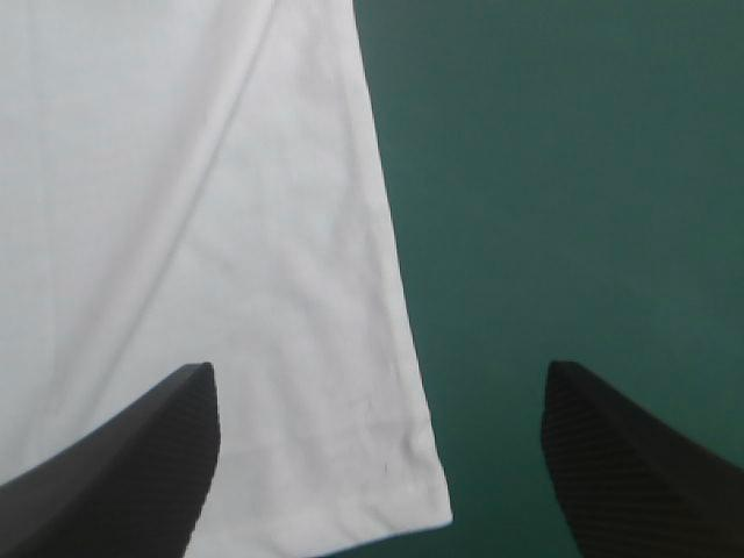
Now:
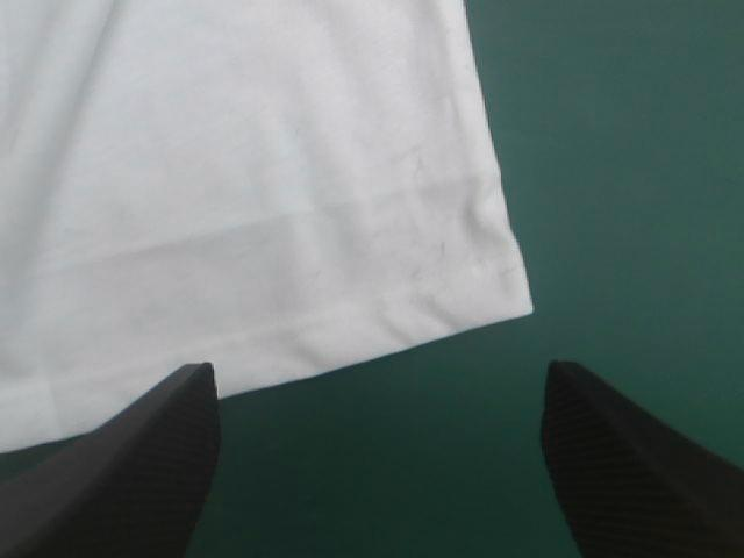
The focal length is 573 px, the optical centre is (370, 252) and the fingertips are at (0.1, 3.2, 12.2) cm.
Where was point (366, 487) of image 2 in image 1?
out of view
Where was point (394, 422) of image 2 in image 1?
out of view
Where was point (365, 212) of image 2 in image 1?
[326, 442]
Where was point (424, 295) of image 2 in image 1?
[371, 505]
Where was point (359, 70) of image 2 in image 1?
[326, 342]
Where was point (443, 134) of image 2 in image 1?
[388, 387]
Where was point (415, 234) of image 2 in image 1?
[364, 459]
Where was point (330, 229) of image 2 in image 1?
[299, 455]
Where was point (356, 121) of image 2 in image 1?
[322, 377]
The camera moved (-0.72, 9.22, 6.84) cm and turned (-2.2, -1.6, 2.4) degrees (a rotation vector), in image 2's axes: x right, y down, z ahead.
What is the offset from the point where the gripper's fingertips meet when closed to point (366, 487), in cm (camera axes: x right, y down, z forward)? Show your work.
Same point in image 1: out of view, so can't triangulate
Estimated depth ≈ 21.4 cm
Right of the camera = (x - centre x) * depth / focal length = (366 - 370) * 21.4 / 573 = -0.1 cm
Down from the camera = (y - centre y) * depth / focal length = (487 - 252) * 21.4 / 573 = 8.8 cm
Offset = (right, down, depth) - fingertips = (-0.1, 8.8, 21.4) - (0.1, 3.2, 12.2) = (-0.2, 5.6, 9.2) cm
Between the fingers? no
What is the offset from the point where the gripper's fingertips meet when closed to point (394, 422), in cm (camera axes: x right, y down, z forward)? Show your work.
Same point in image 1: out of view, so can't triangulate
Estimated depth ≈ 21.2 cm
Right of the camera = (x - centre x) * depth / focal length = (394 - 370) * 21.2 / 573 = 0.9 cm
Down from the camera = (y - centre y) * depth / focal length = (422 - 252) * 21.2 / 573 = 6.3 cm
Offset = (right, down, depth) - fingertips = (0.9, 6.3, 21.2) - (0.1, 3.2, 12.2) = (0.8, 3.1, 9.0) cm
Between the fingers? no
